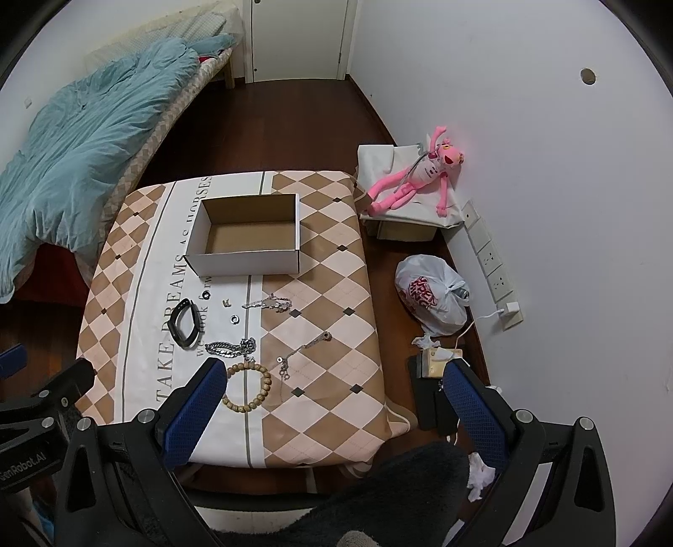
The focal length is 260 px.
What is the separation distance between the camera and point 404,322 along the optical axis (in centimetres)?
89.3

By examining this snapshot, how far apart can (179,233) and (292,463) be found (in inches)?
18.05

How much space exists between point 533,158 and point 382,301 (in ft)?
2.26

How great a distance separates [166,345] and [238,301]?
14.7 centimetres

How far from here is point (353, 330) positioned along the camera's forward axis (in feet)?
1.31

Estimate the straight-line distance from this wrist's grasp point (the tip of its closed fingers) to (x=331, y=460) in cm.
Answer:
27.7

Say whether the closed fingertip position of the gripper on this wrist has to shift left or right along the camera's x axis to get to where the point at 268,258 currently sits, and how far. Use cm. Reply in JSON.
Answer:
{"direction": "left", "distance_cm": 10.1}

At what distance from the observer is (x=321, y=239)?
0.47 m

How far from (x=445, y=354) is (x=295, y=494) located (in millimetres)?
604

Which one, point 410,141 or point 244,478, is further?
point 410,141

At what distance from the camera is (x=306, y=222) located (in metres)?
0.48

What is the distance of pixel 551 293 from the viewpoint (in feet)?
1.60

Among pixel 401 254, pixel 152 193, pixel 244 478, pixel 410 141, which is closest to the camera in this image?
pixel 152 193

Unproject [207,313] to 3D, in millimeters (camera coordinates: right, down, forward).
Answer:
(-206, 44, 384)

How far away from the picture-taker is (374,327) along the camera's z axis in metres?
0.41

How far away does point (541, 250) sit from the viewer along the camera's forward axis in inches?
20.15

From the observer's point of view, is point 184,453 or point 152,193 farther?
point 152,193

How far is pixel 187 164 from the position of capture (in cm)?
117.7

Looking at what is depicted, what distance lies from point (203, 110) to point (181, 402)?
88.41 inches

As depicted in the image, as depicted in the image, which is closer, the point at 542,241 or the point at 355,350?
the point at 355,350

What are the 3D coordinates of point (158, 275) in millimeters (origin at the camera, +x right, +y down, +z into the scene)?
(-327, -20, 400)

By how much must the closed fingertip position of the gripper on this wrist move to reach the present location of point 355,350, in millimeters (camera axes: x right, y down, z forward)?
(29, 60, 254)

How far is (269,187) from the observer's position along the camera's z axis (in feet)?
1.71

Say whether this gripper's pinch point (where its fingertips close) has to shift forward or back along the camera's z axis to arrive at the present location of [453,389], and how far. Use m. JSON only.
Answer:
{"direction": "back", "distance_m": 0.033}

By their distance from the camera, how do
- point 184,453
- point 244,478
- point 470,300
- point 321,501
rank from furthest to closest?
point 470,300 > point 244,478 > point 321,501 > point 184,453

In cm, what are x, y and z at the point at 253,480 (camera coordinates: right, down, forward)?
(-24.9, 59.0, 59.7)

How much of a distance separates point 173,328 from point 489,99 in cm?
98.9
